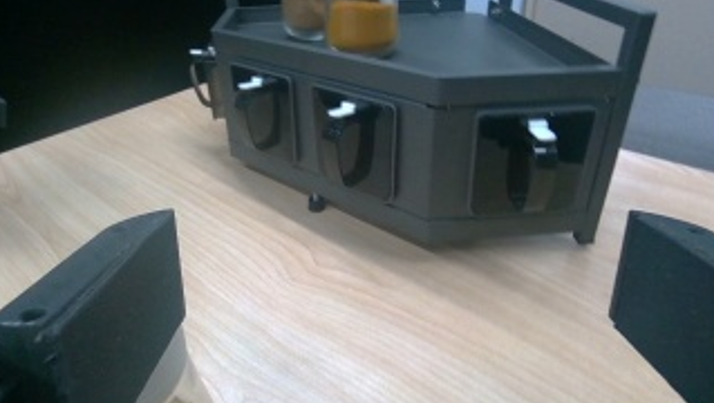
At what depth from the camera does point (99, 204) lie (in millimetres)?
471

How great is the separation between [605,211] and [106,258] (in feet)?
1.419

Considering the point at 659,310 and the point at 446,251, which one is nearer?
the point at 659,310

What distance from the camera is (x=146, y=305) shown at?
83mm

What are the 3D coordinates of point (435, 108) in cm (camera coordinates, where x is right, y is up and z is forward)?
(5.0, 6.0, 31.4)

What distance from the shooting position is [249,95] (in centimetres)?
41.1

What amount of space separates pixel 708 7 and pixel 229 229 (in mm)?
1408

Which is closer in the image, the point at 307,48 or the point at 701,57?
the point at 307,48

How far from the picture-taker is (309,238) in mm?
411

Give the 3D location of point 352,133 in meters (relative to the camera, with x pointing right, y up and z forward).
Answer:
(-0.003, 0.050, 0.354)

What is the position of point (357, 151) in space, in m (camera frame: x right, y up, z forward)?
(0.000, 0.037, 0.362)

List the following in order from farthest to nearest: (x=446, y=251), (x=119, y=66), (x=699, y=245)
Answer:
1. (x=119, y=66)
2. (x=446, y=251)
3. (x=699, y=245)

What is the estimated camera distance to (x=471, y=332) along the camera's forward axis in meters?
0.316

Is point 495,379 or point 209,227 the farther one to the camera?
point 209,227

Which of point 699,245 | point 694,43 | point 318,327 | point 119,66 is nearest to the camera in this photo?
point 699,245

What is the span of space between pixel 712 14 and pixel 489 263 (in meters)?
1.308

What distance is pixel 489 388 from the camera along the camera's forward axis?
11.06 inches

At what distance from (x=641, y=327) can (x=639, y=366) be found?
0.241m

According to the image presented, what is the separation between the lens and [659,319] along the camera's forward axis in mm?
87

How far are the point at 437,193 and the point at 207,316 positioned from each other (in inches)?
7.15

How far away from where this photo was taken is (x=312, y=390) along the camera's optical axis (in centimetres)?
28.4

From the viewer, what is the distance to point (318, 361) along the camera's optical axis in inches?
11.85

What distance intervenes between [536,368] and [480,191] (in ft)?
0.395
